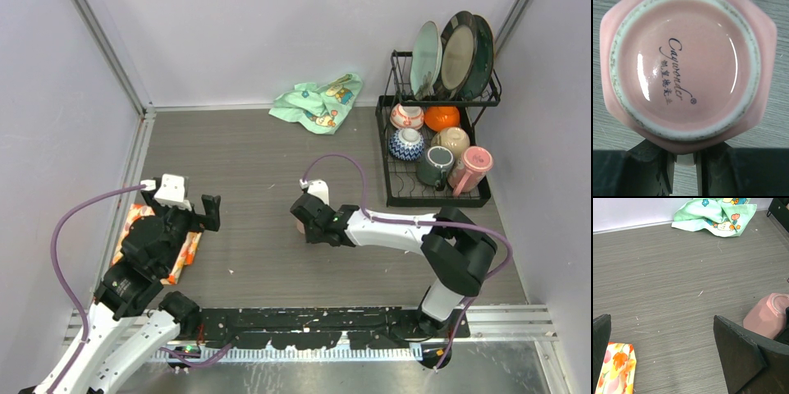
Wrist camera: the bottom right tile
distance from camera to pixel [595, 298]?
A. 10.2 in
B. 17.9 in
B. 17.9 in
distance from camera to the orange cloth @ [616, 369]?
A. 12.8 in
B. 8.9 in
A. 12.8 in
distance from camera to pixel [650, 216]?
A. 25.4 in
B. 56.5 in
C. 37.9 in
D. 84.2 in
A. 25.4 in
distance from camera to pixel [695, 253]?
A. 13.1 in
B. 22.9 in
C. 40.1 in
B. 22.9 in
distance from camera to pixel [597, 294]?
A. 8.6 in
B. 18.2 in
B. 18.2 in
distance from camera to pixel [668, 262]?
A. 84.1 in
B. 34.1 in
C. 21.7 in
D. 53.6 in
C. 21.7 in
